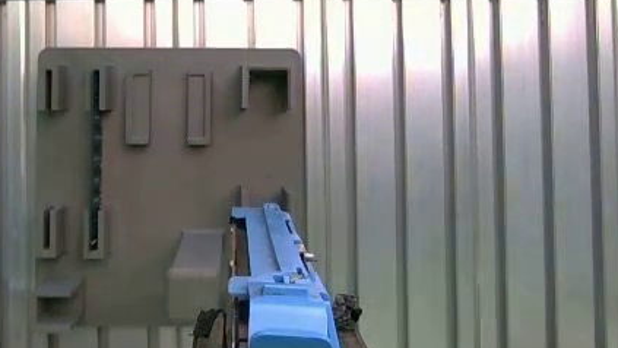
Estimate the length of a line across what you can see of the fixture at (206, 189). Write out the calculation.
Physical size ≈ 21.0 cm
Endpoints: (34, 189), (303, 189)
Size in the image = 303 − 34 = 269 px
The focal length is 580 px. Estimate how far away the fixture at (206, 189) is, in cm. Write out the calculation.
Depth = focal length × physical size ÷ size in the image = 580 × 21.0 ÷ 269 = 45.3 cm
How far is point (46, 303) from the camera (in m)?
0.42
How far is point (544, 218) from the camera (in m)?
0.46
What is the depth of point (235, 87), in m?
0.45
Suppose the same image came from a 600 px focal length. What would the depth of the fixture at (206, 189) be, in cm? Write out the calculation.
Depth = focal length × physical size ÷ size in the image = 600 × 21.0 ÷ 269 = 46.8 cm
